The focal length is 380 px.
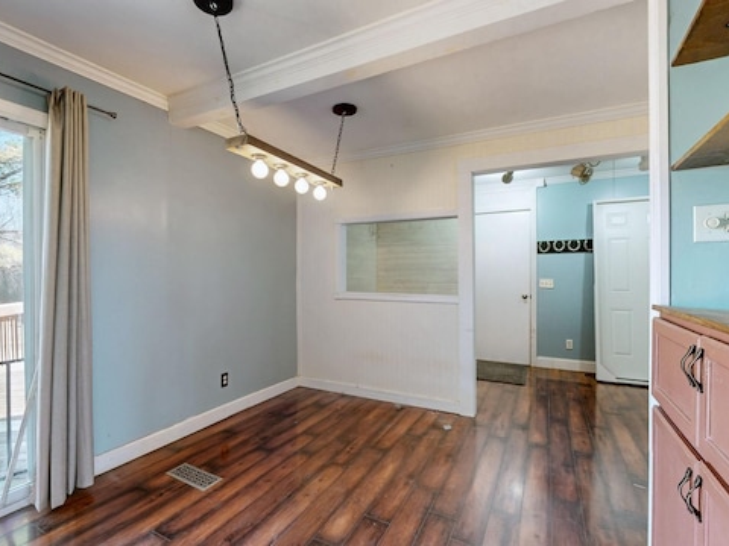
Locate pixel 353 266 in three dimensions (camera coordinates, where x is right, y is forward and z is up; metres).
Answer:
(-0.14, 4.07, 0.07)

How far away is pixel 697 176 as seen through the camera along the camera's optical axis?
4.38ft

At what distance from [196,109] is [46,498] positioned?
8.07ft

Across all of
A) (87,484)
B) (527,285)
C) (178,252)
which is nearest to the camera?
(87,484)

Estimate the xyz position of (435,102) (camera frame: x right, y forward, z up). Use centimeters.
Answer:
(49, 278, 122)

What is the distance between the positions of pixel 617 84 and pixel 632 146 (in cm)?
57

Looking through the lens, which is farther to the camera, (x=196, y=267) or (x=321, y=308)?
(x=321, y=308)

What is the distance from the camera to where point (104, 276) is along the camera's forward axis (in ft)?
7.56

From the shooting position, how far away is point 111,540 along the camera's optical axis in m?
1.71

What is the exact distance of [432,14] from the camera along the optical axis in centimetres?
179

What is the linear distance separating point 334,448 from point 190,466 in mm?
971

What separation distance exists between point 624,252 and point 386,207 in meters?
2.82

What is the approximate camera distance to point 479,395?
3.99 metres

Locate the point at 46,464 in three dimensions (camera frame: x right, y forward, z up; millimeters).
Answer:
(-1677, 1905, -1009)

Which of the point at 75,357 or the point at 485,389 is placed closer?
the point at 75,357

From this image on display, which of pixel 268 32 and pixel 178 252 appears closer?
pixel 268 32

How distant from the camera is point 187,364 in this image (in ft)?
9.43

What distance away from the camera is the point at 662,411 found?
129 cm

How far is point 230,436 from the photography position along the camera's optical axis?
2.87 meters

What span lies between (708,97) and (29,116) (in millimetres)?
2995

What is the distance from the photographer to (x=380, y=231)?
3.96 meters

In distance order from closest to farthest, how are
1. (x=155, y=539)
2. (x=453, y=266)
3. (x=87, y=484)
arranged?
1. (x=155, y=539)
2. (x=87, y=484)
3. (x=453, y=266)

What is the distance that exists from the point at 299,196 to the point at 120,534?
323 cm
